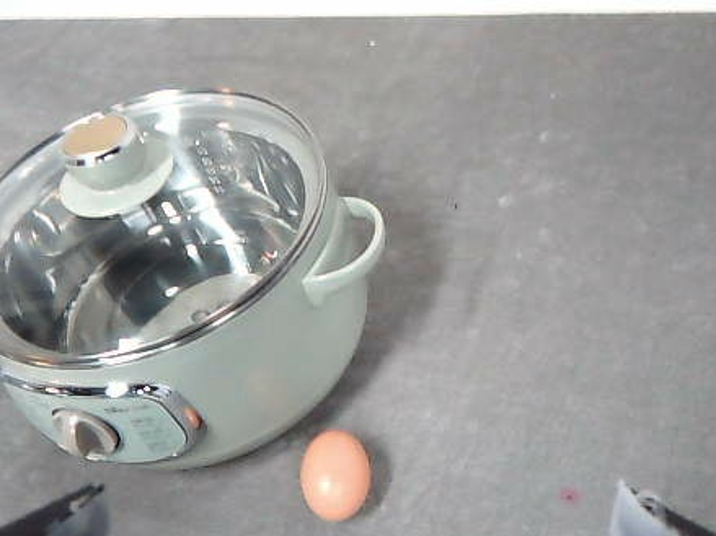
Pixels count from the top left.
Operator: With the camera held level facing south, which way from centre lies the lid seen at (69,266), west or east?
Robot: east
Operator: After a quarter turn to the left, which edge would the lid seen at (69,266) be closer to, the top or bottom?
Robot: bottom
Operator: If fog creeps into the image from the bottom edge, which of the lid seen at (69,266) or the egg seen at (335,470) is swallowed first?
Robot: the egg
